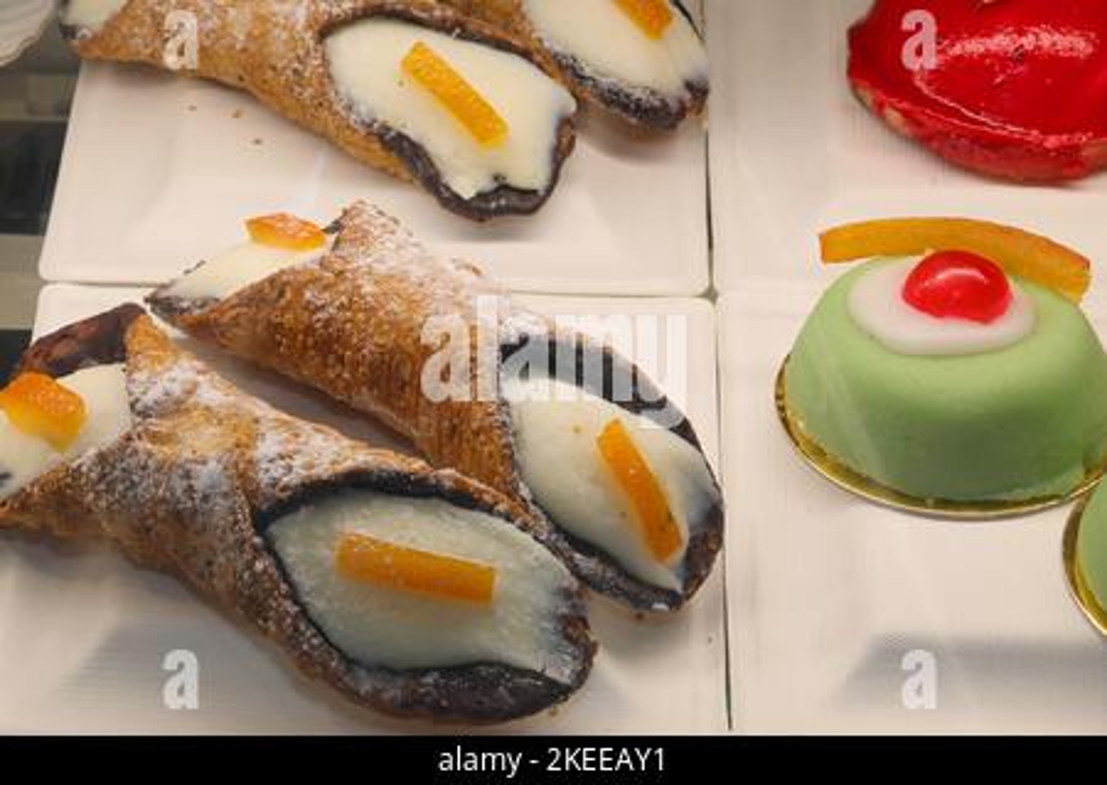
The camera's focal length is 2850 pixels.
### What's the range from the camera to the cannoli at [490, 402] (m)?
0.623 metres

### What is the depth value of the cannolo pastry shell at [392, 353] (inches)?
25.4 inches

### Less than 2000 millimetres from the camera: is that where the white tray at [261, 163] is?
Yep

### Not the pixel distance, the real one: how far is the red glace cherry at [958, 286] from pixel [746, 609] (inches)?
3.5 inches

